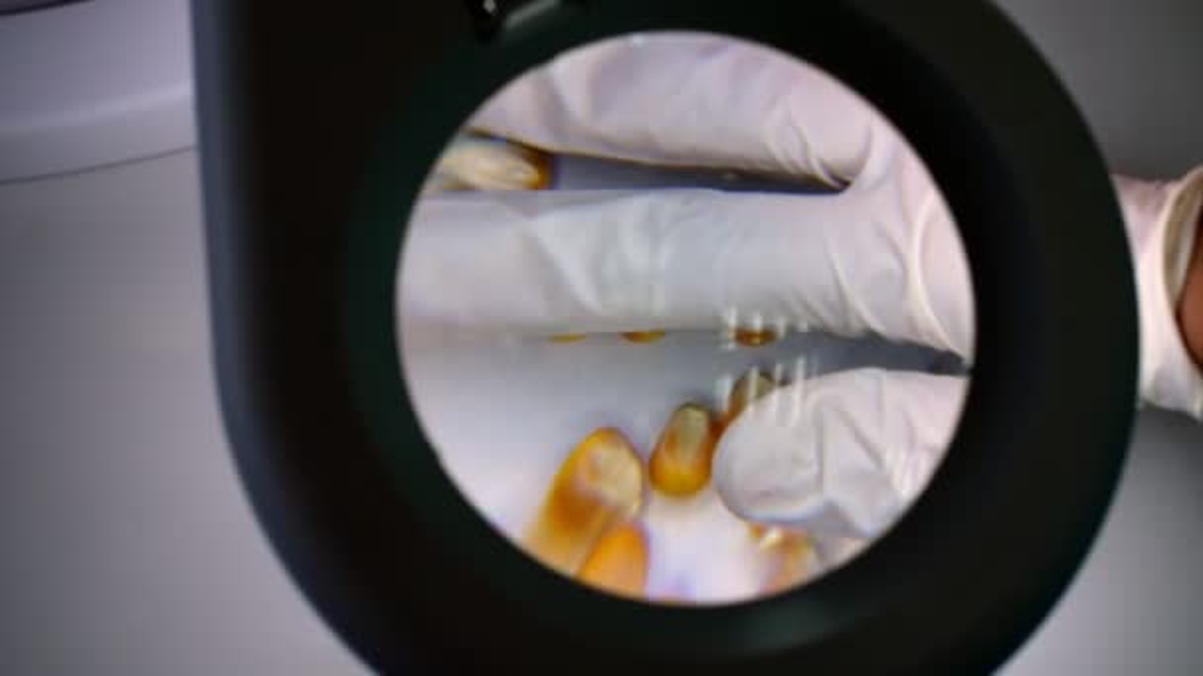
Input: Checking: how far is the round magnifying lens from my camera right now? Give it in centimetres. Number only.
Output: 32
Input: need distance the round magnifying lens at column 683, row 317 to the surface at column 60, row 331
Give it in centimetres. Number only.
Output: 15
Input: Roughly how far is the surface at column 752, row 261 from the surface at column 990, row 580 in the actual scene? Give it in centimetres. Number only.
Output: 12
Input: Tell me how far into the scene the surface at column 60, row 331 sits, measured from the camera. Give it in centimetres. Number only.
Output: 37
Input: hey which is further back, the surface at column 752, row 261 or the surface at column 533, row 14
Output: surface at column 752, row 261
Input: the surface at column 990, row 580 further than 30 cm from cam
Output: Nope.
